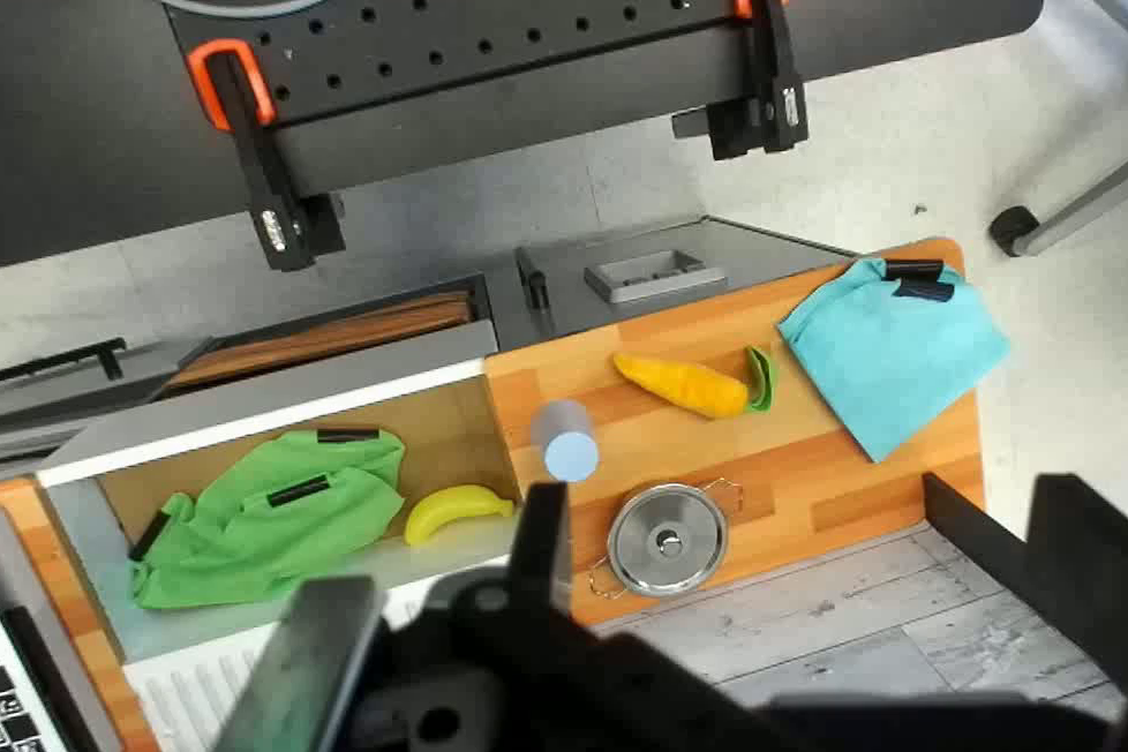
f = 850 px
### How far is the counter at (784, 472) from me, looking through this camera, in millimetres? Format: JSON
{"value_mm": 713}

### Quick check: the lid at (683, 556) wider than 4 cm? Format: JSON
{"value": true}

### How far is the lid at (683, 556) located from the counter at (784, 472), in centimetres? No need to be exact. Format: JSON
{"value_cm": 11}

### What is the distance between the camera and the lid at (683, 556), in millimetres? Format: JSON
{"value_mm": 710}

